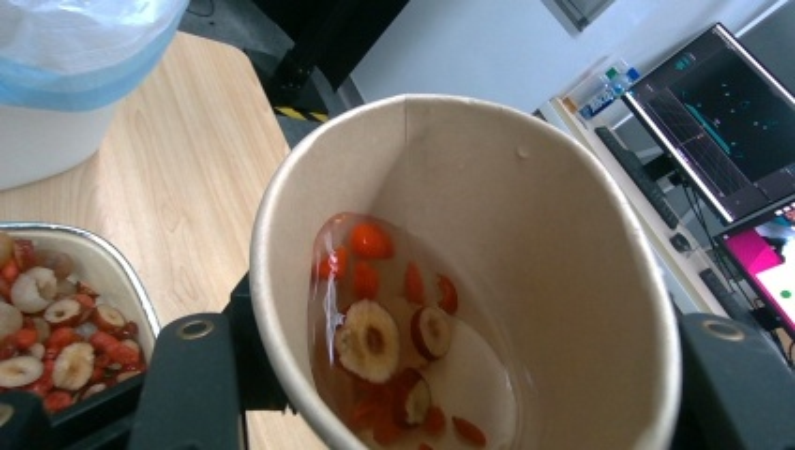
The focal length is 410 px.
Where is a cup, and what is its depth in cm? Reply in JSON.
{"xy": [525, 216], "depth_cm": 10.6}
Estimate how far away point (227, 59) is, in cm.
59.2
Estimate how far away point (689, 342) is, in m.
0.06
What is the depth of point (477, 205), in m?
0.12
